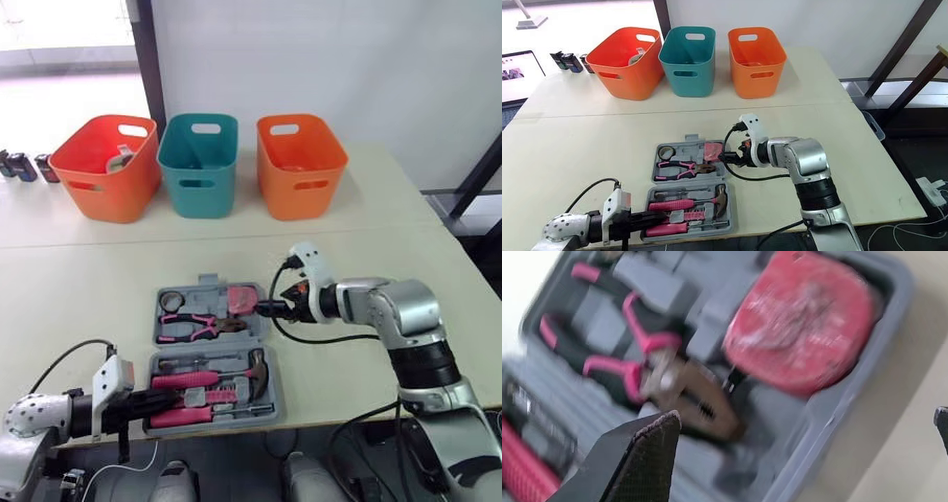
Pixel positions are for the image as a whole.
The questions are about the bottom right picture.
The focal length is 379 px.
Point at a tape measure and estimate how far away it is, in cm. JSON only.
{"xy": [799, 317], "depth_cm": 14.3}
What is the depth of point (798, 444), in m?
0.144
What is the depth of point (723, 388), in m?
0.163
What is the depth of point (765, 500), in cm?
13.3
